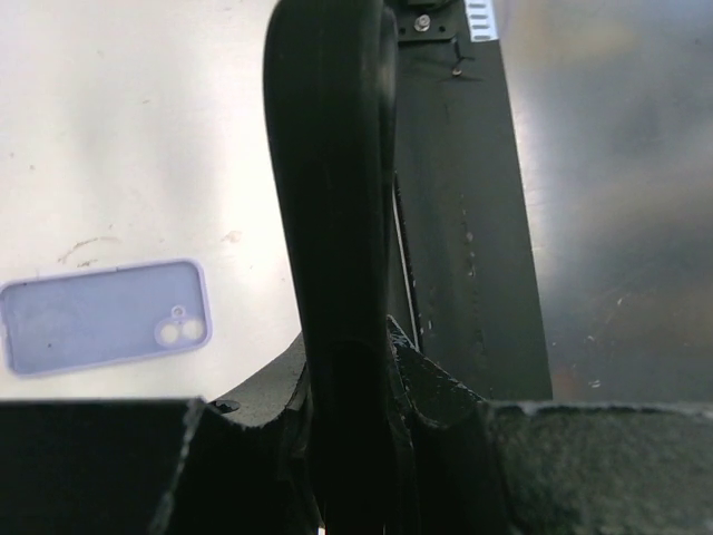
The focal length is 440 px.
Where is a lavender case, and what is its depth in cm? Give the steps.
Position in the image: (78, 320)
Endpoints: (98, 271), (111, 362)
Size in the image = √((111 - 98)² + (362 - 271)²) = 92 px
Actual size ≈ 7.3 cm
Distance = focal length · actual size / size in the image = 440 · 7.3 / 92 = 34.9 cm
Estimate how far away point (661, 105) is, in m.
0.466
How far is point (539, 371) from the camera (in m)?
0.422
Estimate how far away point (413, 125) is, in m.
0.406
